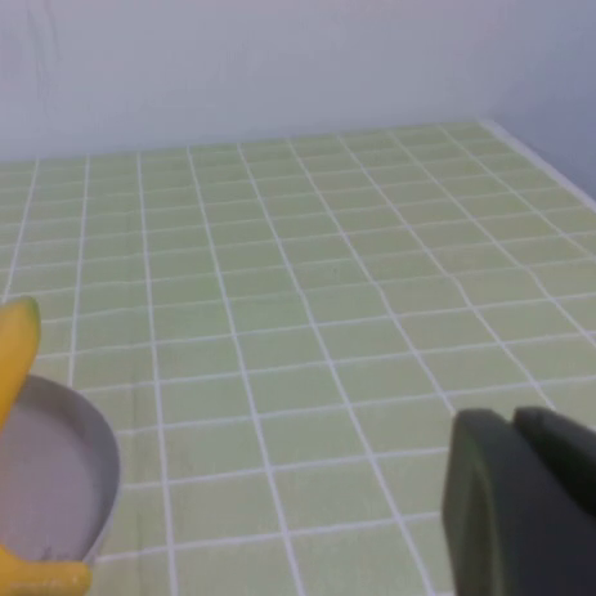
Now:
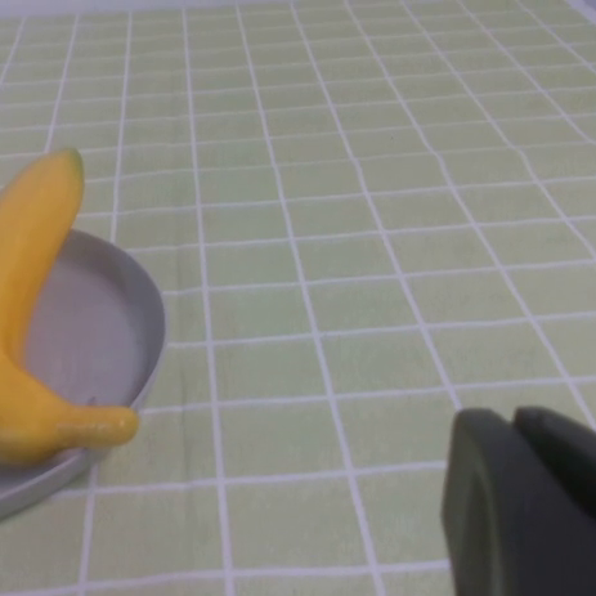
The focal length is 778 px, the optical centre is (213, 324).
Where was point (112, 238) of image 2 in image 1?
[70, 379]
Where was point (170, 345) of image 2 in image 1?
[126, 487]
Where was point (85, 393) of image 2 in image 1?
[41, 542]
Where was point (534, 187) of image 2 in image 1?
[470, 313]
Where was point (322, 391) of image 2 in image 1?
[276, 529]
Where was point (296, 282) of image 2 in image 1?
[249, 416]
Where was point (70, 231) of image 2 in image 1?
[26, 377]
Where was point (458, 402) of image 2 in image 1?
[408, 532]
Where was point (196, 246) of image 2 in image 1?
[151, 383]
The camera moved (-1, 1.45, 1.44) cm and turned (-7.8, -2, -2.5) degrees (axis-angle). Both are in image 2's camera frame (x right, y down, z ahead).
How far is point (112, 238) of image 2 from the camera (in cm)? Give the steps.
In image 1: (70, 379)
Lens distortion: small
Corrected for the turn = (70, 379) rotated by (7.8, 2, 2.5) degrees = (98, 267)
Shift in y = 267 - 238 = 29 px
Pixels from centre = 267 - 324 = -57 px
Depth = (focal length * move down - pixels from centre * move ahead) / shift = (778 * 1.45 - (-57) * 1.44) / 29 = (1128.1 - (-82.08)) / 29 = 1210.18 / 29 = 41.7 cm
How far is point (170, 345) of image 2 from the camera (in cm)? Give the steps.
In image 1: (126, 487)
Lens distortion: small
Corrected for the turn = (126, 487) rotated by (7.8, 2, 2.5) degrees = (150, 375)
Shift in y = 375 - 345 = 30 px
Pixels from centre = 375 - 324 = 51 px
Depth = (focal length * move down - pixels from centre * move ahead) / shift = (778 * 1.45 - 51 * 1.44) / 30 = (1128.1 - 73.44) / 30 = 1054.66 / 30 = 35.2 cm
